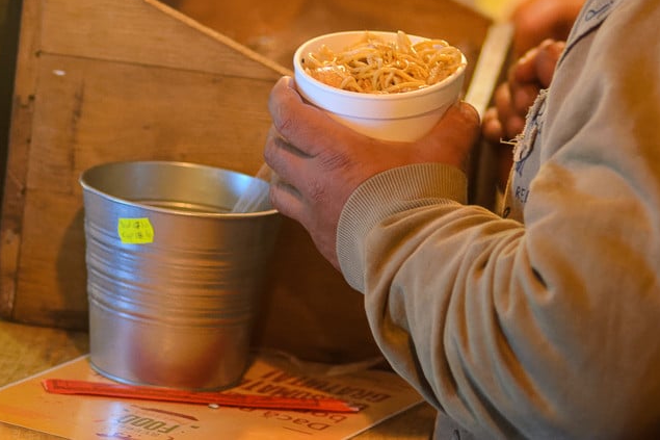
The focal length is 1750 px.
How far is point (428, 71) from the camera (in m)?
1.213
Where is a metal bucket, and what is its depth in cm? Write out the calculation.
Pixel: (173, 272)
Endpoints: (168, 163), (177, 386)
Span in pixels = sqrt((177 - 168)**2 + (386 - 163)**2) = 223 px
Real span ~ 16.3 cm
Depth = focal length * real span / span in pixels = 1750 * 16.3 / 223 = 127.9 cm
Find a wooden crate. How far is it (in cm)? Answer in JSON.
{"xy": [188, 86], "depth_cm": 134.1}
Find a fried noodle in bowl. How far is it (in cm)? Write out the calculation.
Pixel: (380, 81)
Endpoints: (293, 69), (462, 89)
Span in pixels = sqrt((462 - 293)**2 + (89 - 69)**2) = 170 px
Real span ~ 11.6 cm
Depth = focal length * real span / span in pixels = 1750 * 11.6 / 170 = 119.4 cm
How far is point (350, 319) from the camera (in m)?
1.381
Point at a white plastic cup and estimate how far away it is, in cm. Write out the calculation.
Pixel: (378, 107)
Endpoints: (293, 72), (443, 113)
Span in pixels = sqrt((443 - 293)**2 + (113 - 72)**2) = 156 px
Real span ~ 10.3 cm
Depth = focal length * real span / span in pixels = 1750 * 10.3 / 156 = 115.5 cm
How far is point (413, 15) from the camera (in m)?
1.726
